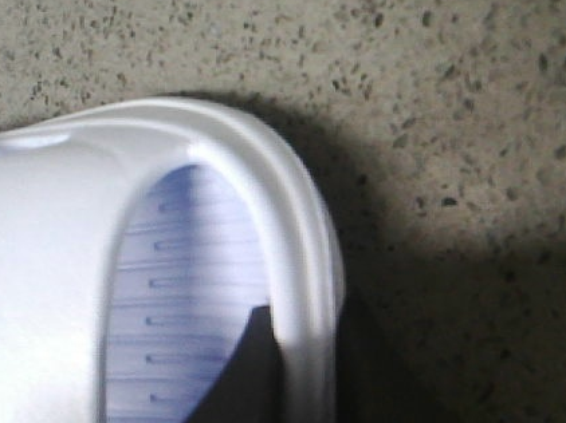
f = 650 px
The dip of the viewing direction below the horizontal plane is 58°.
